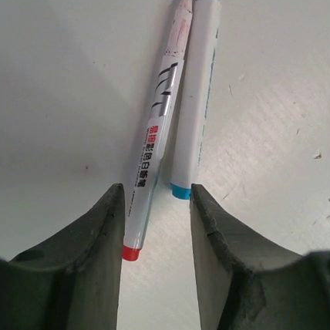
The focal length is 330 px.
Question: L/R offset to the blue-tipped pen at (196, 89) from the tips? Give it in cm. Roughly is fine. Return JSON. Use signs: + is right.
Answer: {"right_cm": 2}

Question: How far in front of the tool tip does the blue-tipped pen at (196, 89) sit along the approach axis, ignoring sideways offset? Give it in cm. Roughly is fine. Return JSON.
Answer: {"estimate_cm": 4}

